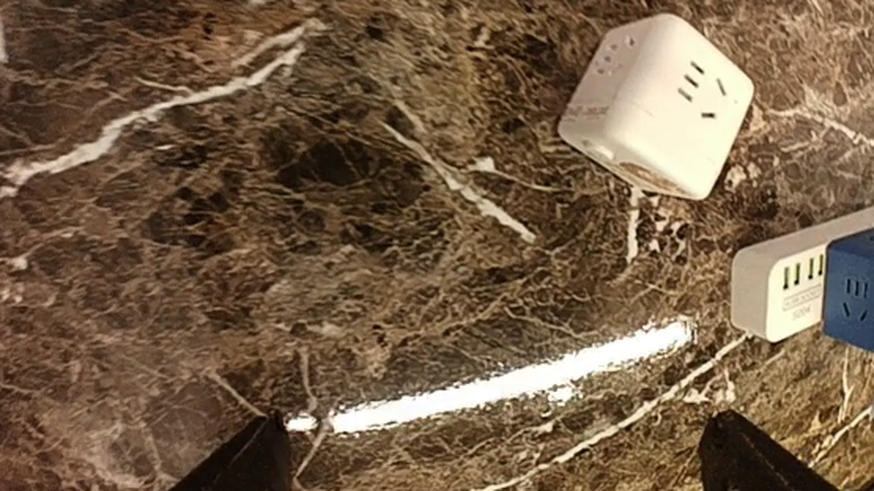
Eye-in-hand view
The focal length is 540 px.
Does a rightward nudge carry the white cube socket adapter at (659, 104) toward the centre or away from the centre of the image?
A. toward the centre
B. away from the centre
B. away from the centre

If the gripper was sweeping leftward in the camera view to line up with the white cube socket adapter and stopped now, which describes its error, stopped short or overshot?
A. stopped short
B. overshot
B. overshot

